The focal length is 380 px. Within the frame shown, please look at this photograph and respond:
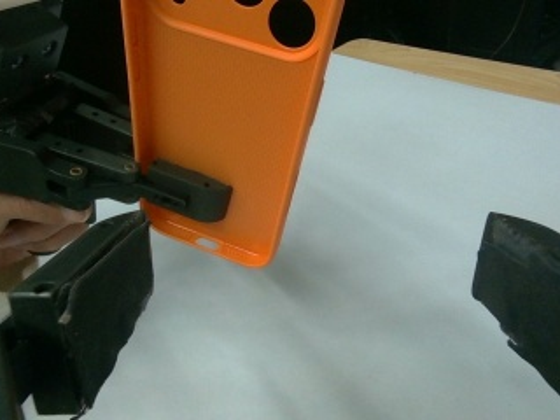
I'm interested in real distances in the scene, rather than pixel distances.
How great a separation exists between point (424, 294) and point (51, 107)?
235mm

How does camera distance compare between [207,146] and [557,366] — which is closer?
[557,366]

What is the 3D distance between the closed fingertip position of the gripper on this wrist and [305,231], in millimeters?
197

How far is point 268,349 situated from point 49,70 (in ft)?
0.645

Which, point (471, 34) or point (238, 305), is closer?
point (238, 305)

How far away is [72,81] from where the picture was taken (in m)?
0.198

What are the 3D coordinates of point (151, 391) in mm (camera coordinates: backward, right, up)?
(-239, -82, -115)

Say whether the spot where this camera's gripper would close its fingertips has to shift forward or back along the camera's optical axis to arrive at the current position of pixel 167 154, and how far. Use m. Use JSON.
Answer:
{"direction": "forward", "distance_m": 0.066}

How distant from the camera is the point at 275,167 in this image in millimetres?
165

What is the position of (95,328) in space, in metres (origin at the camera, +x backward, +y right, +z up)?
(-0.067, -0.033, -0.021)

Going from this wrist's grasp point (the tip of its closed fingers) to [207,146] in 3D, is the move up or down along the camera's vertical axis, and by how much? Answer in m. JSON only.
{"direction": "up", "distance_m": 0.035}

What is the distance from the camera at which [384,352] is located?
22.2 centimetres

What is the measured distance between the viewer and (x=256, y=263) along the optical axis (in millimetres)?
197

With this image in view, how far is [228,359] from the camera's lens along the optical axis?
24.3 cm

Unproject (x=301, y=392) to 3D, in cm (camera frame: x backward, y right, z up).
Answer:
(-21.7, 1.2, -10.5)

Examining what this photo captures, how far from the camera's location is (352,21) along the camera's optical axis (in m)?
1.452

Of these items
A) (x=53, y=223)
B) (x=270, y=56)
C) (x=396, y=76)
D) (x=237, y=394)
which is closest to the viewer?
(x=270, y=56)

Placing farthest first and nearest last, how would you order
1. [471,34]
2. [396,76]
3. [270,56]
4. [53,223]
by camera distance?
[471,34], [396,76], [53,223], [270,56]

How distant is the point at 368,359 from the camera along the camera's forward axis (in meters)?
0.222

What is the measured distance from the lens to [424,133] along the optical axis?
36.6cm

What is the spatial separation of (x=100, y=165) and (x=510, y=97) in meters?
0.383

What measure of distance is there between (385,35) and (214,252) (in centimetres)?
149.6

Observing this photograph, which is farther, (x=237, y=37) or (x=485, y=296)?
(x=237, y=37)

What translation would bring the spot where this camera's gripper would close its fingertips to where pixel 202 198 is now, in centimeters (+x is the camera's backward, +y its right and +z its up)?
(-6.4, -4.3, 1.2)

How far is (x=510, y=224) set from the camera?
80 mm

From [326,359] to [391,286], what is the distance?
0.066 m

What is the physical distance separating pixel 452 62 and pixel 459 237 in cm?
32.5
